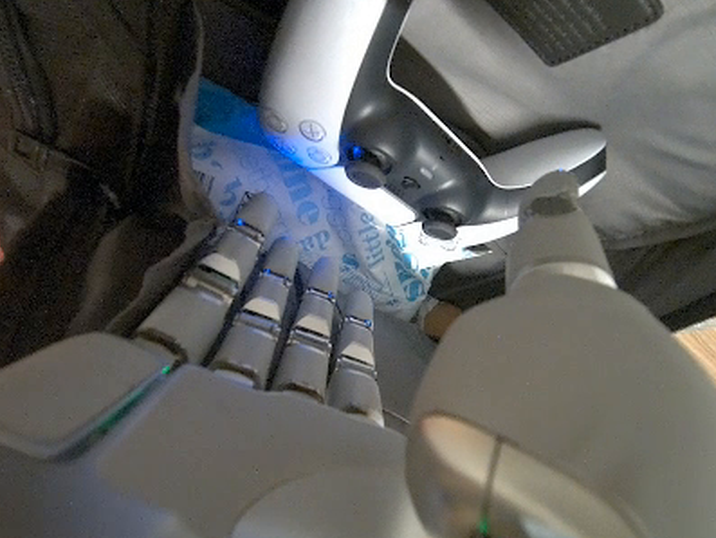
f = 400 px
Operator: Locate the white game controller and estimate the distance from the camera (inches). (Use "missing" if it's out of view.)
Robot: [392, 92], 6.1 inches
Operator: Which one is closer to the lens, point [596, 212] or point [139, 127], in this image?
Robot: Point [139, 127]
